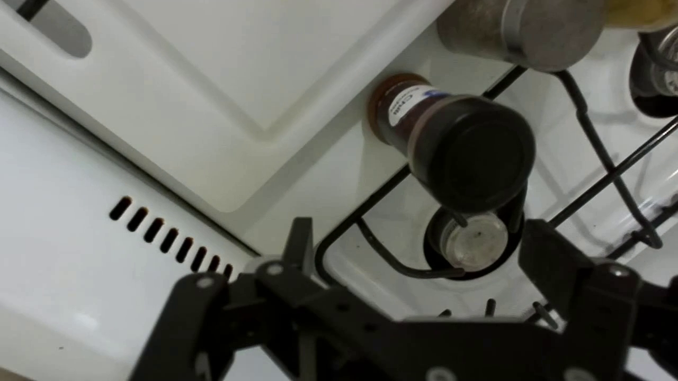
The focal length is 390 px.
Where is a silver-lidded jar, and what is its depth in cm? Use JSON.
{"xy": [535, 33], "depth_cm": 17.4}
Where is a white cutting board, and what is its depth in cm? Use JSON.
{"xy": [210, 82], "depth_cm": 20.1}
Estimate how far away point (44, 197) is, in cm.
19.4
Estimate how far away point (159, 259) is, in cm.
22.5
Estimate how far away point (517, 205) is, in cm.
33.5
